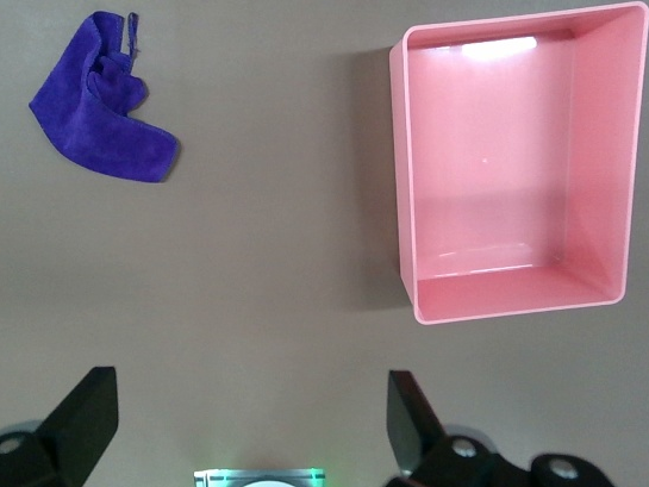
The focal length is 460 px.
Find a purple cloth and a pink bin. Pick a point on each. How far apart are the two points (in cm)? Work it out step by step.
Purple cloth: at (87, 97), depth ≈ 51.4 cm
Pink bin: at (516, 108), depth ≈ 56.0 cm
Difference across the image ≈ 50.3 cm
Depth difference = 56.0 - 51.4 = 4.6 cm
Straight-line distance = √(difference across the image² + depth difference²) = √(50.3² + 4.6²) = 50.5 cm
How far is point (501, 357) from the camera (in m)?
0.644
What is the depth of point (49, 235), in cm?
59.3
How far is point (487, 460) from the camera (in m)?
0.100
